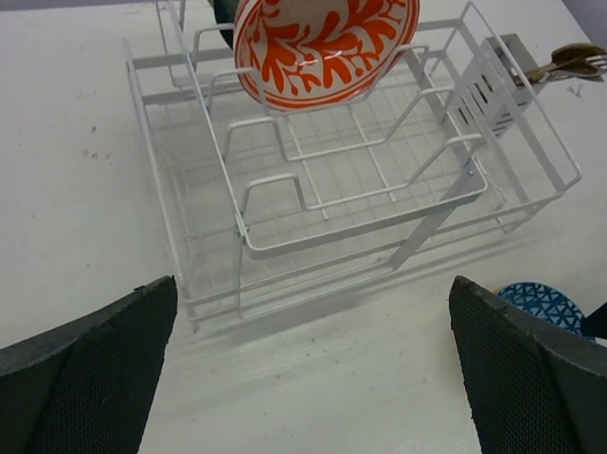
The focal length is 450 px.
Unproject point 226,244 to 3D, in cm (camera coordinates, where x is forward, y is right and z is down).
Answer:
(49.9, -8.3, 2.0)

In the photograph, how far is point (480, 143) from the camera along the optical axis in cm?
59.8

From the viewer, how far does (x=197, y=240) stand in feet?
1.635

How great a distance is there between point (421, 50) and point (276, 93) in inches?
16.88

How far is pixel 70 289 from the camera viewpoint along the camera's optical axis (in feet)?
1.509

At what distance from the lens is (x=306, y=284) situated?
488 millimetres

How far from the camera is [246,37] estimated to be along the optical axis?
27.5cm

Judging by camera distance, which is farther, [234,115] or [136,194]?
[234,115]

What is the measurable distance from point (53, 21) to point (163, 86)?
17.5 centimetres

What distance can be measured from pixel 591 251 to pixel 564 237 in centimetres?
3.9

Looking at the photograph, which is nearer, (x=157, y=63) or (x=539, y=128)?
(x=157, y=63)

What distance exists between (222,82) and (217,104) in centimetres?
3.0

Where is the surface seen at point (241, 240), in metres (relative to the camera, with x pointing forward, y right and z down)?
(0.247, -0.033, 0.007)

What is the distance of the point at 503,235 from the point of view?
54.8 cm

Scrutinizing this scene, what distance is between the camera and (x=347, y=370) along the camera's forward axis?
45.4 centimetres

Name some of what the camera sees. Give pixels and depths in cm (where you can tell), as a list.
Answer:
- cutlery holder [514,58]: 52.9 cm
- blue bowl [539,302]: 44.2 cm
- red-orange bowl [326,25]: 30.7 cm
- dish rack [360,203]

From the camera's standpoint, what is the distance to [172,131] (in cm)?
55.5
